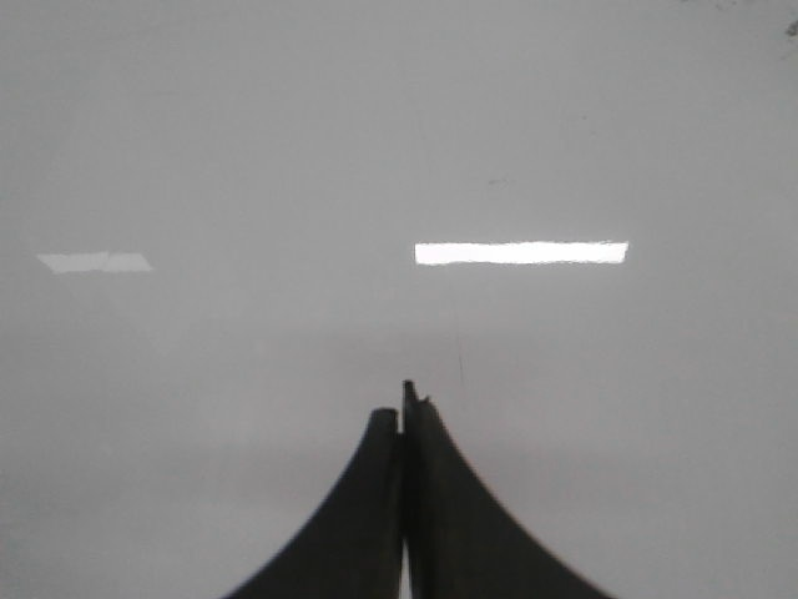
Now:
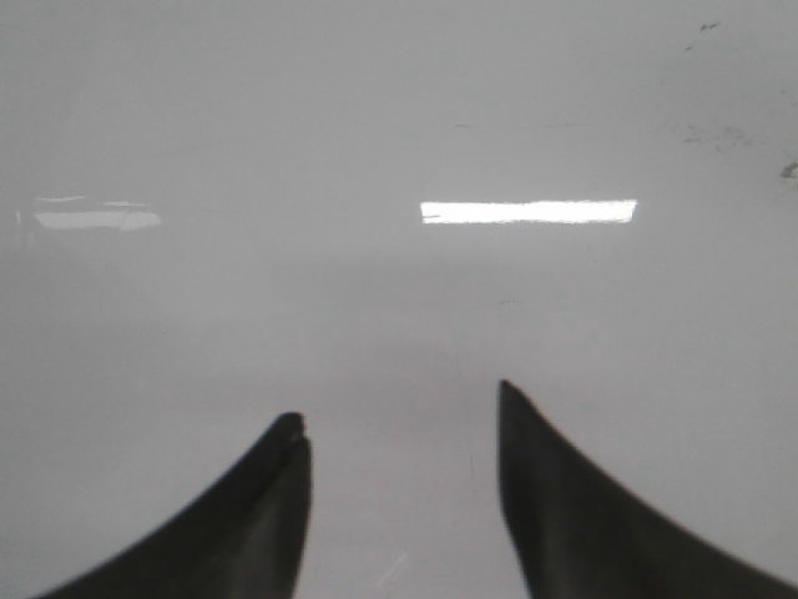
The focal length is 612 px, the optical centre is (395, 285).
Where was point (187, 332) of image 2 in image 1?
[145, 225]
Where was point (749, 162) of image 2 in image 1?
[752, 21]
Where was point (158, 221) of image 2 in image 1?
[118, 107]
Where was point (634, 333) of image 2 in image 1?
[636, 206]
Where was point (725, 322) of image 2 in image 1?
[736, 190]
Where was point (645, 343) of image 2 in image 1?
[649, 216]
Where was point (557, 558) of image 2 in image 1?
on the gripper
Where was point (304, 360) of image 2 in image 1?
[274, 250]
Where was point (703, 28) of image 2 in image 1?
out of view
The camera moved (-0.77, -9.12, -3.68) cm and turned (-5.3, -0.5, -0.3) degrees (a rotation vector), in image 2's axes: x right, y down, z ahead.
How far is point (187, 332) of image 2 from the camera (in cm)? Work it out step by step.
In image 1: (145, 225)
Lens distortion: small
Without the rotation = (145, 225) rotated by (5.3, 0.5, 0.3) degrees = (148, 166)
Parallax in y = 166 - 332 = -166 px
Pixels from centre = 166 - 285 = -119 px
Depth = (focal length · move down - pixels from centre · move ahead) / parallax = (612 · (-9.12) - (-119) · (-3.68)) / (-166) = (-5581.44 - 437.92) / (-166) = -6019.36 / (-166) = 36.3 cm
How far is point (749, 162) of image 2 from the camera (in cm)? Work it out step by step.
In image 1: (752, 21)
Lens distortion: small
Without the rotation = (752, 21) rotated by (5.3, 0.5, 0.3) degrees = (778, -49)
Parallax in y = -49 - 162 = -211 px
Pixels from centre = -49 - 285 = -334 px
Depth = (focal length · move down - pixels from centre · move ahead) / parallax = (612 · (-9.12) - (-334) · (-3.68)) / (-211) = (-5581.44 - 1229.12) / (-211) = -6810.56 / (-211) = 32.3 cm
